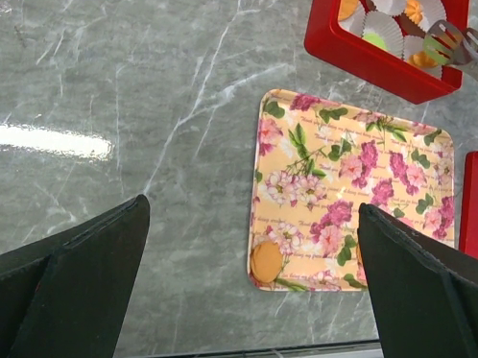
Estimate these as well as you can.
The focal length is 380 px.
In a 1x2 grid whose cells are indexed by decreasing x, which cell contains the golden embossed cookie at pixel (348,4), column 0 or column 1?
Column 0
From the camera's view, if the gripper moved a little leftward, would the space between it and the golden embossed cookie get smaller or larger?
Larger
